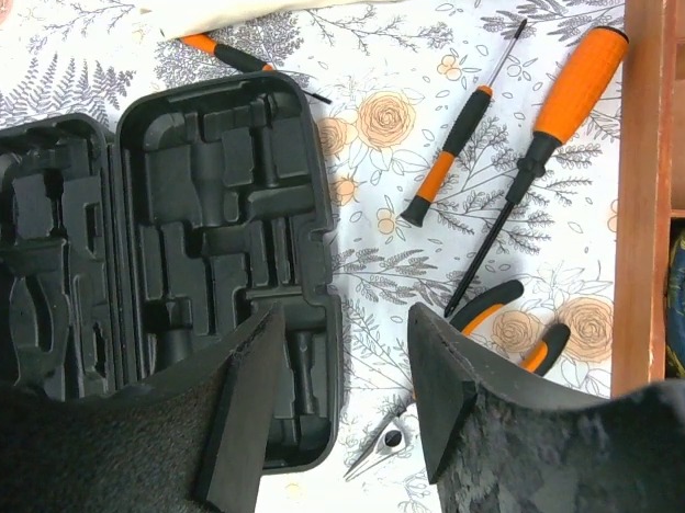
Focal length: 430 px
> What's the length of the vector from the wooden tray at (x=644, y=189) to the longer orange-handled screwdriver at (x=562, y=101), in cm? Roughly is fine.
7
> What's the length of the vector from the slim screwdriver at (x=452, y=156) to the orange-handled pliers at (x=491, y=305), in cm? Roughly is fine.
9
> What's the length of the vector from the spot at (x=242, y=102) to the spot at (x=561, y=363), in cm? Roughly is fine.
27
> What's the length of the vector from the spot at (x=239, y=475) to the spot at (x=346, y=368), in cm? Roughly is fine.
20
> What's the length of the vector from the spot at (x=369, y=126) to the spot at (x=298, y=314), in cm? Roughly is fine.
13
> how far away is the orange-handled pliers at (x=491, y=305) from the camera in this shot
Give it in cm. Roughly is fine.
25
